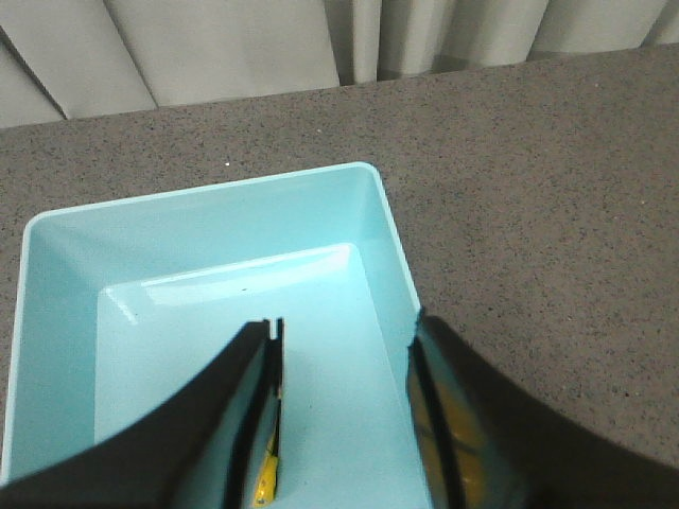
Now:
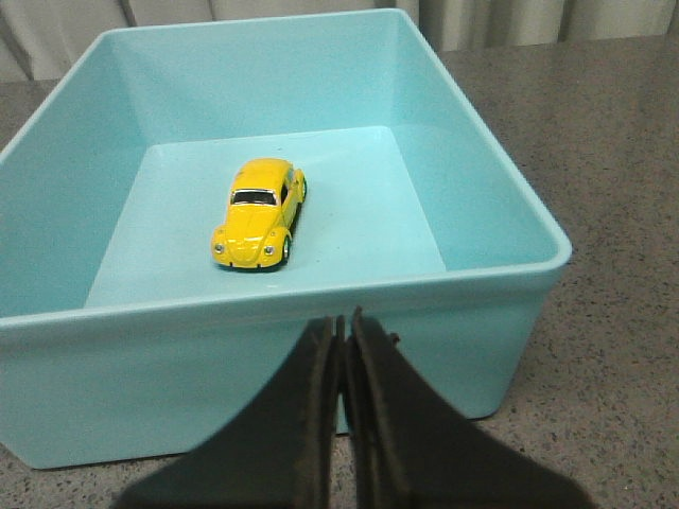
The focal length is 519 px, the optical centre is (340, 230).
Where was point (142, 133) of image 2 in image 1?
[87, 282]
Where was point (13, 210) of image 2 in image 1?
out of view
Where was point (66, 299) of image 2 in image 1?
out of view
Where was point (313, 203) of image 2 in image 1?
[287, 383]
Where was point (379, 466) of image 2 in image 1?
on the gripper
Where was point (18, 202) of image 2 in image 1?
out of view
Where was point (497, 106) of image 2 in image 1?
[461, 196]
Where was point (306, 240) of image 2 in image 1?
[286, 446]
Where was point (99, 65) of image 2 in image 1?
[33, 281]
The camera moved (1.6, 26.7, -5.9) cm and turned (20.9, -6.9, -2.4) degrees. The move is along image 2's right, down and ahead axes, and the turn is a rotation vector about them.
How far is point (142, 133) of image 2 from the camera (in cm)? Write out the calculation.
Same point in image 1: (87, 282)
Lens distortion: small
Corrected for the turn = (87, 282) rotated by (-20.9, 6.9, 2.4) degrees = (133, 471)
Shift in y = 471 - 133 = 338 px
Pixels from centre = 471 - 230 = 241 px
Depth = (focal length · move down - pixels from centre · move ahead) / shift = (519 · 26.7 - 241 · (-5.9)) / 338 = (13857.3 - (-1421.9)) / 338 = 15279.2 / 338 = 45.2 cm
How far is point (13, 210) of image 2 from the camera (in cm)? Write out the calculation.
Same point in image 1: out of view, so can't triangulate
Estimated depth ≈ 25.4 cm
